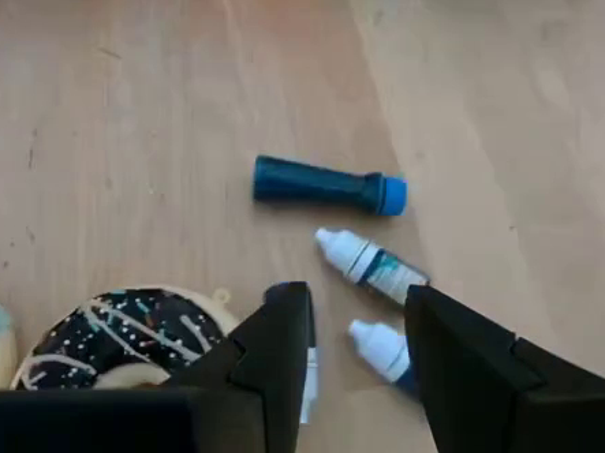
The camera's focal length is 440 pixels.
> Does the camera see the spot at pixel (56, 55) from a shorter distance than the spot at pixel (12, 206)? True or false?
False.
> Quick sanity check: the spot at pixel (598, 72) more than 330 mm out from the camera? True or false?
False.
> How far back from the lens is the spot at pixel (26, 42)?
The depth is 216 mm.
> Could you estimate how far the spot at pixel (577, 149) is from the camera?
217 mm.
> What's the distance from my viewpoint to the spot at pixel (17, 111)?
Somewhere near 200 mm.
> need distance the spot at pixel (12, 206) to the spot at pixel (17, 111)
About 49 mm apart.
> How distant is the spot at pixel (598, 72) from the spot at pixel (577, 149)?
I'd say 59 mm.
